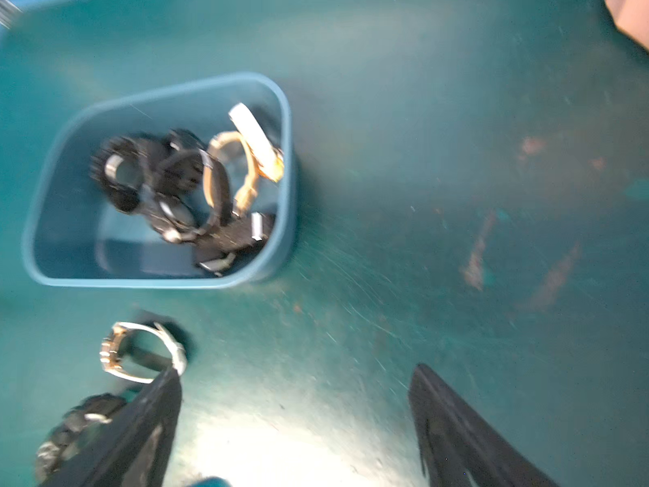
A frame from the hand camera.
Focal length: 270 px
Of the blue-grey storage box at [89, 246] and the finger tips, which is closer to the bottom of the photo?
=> The finger tips
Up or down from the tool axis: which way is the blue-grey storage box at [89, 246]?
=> Down
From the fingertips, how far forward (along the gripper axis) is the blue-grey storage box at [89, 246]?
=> Roughly 18.8 centimetres
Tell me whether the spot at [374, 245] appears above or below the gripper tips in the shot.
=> Above
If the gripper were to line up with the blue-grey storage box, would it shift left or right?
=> Left
